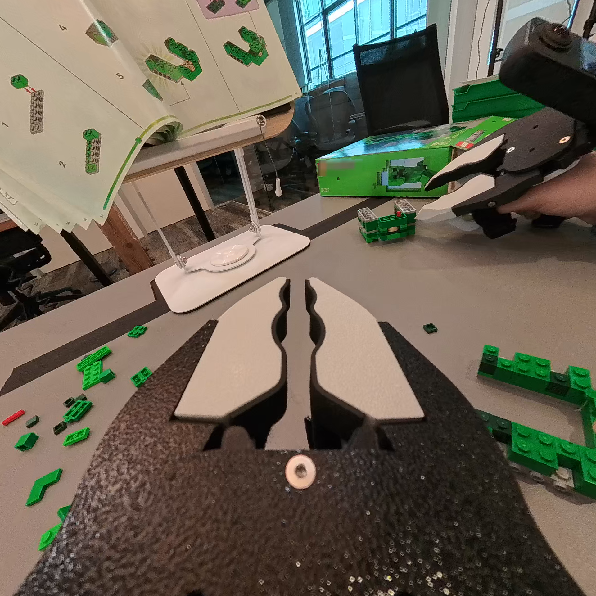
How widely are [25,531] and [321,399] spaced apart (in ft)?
0.74

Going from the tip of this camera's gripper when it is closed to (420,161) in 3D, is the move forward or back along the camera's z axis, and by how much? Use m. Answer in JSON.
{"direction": "forward", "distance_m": 0.257}

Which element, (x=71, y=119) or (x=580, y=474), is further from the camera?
(x=71, y=119)

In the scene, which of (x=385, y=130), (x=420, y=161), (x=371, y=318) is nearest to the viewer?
(x=371, y=318)

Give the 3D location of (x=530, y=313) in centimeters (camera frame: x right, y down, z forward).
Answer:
(18.5, 1.2, 19.9)

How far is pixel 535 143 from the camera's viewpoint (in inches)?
8.70

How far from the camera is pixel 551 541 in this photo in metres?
0.11

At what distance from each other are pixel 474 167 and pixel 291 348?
28.7 cm

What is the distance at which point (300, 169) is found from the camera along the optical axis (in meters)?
3.53

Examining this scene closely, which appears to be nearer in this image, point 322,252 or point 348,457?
point 348,457

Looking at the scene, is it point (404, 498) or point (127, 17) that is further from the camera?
point (127, 17)

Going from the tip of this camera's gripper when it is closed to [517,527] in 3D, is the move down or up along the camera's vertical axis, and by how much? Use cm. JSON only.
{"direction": "down", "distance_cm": 5.1}

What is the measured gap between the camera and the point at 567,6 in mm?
2535

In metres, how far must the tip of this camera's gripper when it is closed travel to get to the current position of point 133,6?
0.34

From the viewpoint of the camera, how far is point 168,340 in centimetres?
27.5

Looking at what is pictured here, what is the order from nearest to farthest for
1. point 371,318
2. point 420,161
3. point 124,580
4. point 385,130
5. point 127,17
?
point 124,580
point 371,318
point 127,17
point 420,161
point 385,130

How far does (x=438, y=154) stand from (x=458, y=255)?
0.652ft

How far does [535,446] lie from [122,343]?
360mm

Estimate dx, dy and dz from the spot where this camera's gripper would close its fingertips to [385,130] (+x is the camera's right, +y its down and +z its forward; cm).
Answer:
(33.8, -64.1, 82.6)

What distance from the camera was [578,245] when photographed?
24.9cm

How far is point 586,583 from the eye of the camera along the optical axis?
9.6 centimetres

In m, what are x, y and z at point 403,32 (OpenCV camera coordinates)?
(1.557, -3.924, 3.695)

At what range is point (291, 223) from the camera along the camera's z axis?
47.9cm

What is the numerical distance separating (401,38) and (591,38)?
2.38m

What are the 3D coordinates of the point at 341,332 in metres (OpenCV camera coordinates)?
(0.016, 0.012, 0.090)

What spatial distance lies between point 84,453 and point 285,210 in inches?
19.59

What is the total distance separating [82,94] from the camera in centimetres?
20.8
